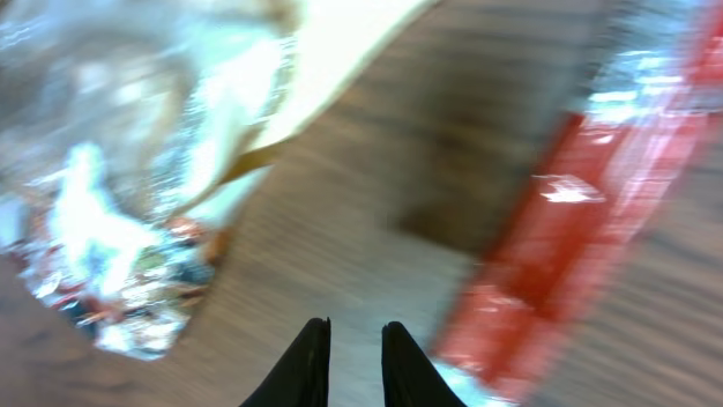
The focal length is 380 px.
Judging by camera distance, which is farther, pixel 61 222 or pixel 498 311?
pixel 61 222

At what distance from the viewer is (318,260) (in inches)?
5.44

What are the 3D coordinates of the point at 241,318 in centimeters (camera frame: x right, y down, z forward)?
(-5.0, 4.8, 15.5)

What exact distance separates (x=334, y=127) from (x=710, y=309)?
12.0 centimetres

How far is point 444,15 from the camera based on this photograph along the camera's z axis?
11.0 centimetres

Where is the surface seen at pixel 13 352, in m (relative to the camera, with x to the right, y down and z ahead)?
(-0.202, 0.086, 0.216)

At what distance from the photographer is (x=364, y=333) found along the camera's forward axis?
138 millimetres

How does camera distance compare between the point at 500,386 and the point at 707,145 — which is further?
the point at 500,386

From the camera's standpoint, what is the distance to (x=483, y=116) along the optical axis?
0.365ft

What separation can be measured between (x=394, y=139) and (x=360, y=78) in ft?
0.074

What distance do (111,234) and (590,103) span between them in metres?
0.159

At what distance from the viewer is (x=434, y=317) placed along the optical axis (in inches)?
5.02

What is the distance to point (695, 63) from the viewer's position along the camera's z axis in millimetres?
93

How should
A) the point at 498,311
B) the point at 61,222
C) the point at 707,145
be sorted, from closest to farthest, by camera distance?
the point at 707,145
the point at 498,311
the point at 61,222

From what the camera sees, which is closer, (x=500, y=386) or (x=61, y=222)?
(x=500, y=386)

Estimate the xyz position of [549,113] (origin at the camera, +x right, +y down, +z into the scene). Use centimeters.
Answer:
(5.3, -2.5, 10.5)

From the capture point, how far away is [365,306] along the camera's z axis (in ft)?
0.445

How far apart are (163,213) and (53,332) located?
0.137 m

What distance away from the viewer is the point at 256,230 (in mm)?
145

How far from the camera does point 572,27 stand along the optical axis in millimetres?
100

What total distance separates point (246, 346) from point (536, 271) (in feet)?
0.385

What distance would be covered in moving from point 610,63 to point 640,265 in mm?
56

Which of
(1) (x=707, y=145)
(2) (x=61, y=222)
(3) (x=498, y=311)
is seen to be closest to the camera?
(1) (x=707, y=145)
